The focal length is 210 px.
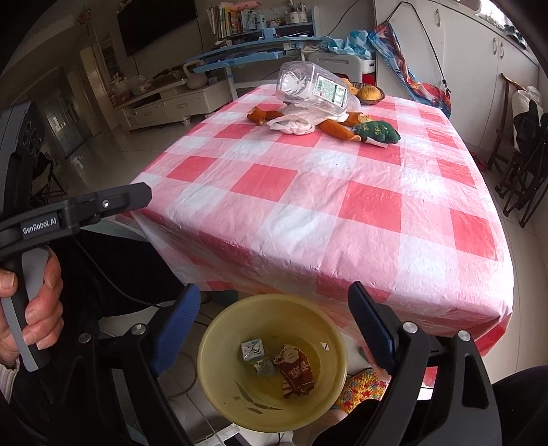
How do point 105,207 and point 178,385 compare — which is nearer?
point 105,207

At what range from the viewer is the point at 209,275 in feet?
1.217

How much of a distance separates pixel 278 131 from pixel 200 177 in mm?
135

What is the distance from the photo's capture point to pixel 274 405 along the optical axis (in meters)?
0.319

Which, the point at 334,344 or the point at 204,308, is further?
the point at 204,308

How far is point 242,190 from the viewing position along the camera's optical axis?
0.210 meters

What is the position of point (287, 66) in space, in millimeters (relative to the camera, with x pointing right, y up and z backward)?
(17, 202, -202)

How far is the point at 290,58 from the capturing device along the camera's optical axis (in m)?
1.120

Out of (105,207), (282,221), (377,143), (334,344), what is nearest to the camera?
(105,207)

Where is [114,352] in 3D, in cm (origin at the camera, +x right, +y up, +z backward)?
(-6.2, -4.7, -5.3)

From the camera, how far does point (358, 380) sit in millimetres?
352

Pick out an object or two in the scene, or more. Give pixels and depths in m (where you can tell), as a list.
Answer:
- white plastic bag [295, 122]: 0.260 m
- small carton [252, 350]: 0.367 m
- clear plastic bottle [315, 87]
- crumpled red-and-white wrapper [296, 372]: 0.401 m
- red-and-white checked cloth [308, 192]: 0.194 m
- fruit bowl [368, 94]: 0.324 m

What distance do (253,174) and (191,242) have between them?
3.93 inches

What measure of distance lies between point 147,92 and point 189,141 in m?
1.968

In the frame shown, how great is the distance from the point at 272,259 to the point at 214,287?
0.957 feet

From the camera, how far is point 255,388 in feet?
1.183

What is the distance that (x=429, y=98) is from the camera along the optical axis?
73.8cm

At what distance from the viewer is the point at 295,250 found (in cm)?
15.5
